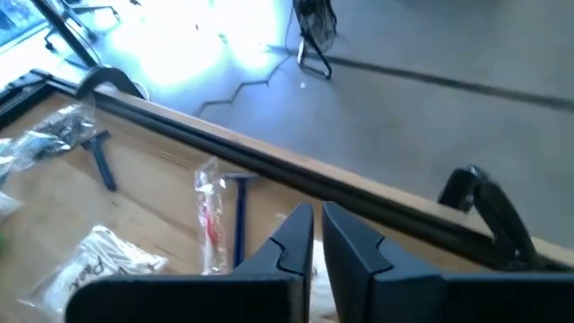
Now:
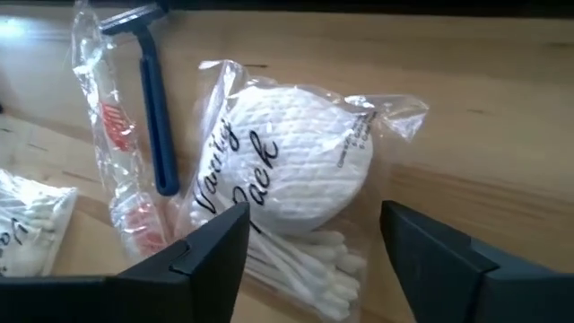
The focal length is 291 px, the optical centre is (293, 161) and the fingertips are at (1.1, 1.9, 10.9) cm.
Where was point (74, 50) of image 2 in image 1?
[198, 177]
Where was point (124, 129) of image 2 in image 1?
[219, 233]
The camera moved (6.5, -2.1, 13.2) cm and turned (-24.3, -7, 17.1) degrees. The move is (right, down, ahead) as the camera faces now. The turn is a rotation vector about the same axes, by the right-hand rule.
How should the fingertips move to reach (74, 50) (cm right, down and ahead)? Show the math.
In image 1: (198, 177)
Lens distortion: small
Corrected for the turn = (198, 177) rotated by (24.3, 7, -17.1) degrees = (223, 75)
Parallax in x = 223 - 74 = 149 px
Pixels from centre = 223 - 293 = -70 px
Depth = (focal length × move right - pixels from centre × move ahead) / parallax = (291 × 6.5 - (-70) × 13.2) / 149 = (1891.5 - (-924)) / 149 = 2815.5 / 149 = 18.9 cm
Right of the camera ≈ -14.4 cm
Down from the camera ≈ -7.3 cm
Offset = (right, down, depth) - fingertips = (-14.4, -7.3, 18.9) - (1.1, 1.9, 10.9) = (-15.5, -9.2, 8.0) cm
Between the fingers? no
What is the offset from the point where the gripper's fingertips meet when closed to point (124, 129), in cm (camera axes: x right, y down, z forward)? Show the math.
In image 1: (219, 233)
Lens distortion: small
Corrected for the turn = (219, 233) rotated by (24.3, 7, -17.1) degrees = (262, 122)
Parallax in x = 262 - 124 = 138 px
Pixels from centre = 262 - 293 = -31 px
Depth = (focal length × move right - pixels from centre × move ahead) / parallax = (291 × 6.5 - (-31) × 13.2) / 138 = (1891.5 - (-409.2)) / 138 = 2300.7 / 138 = 16.7 cm
Right of the camera = (x - centre x) × depth / focal length = (124 - 293) × 16.7 / 291 = -9.7 cm
Down from the camera = (y - centre y) × depth / focal length = (129 - 161) × 16.7 / 291 = -1.8 cm
Offset = (right, down, depth) - fingertips = (-9.7, -1.8, 16.7) - (1.1, 1.9, 10.9) = (-10.8, -3.7, 5.8) cm
Between the fingers? no
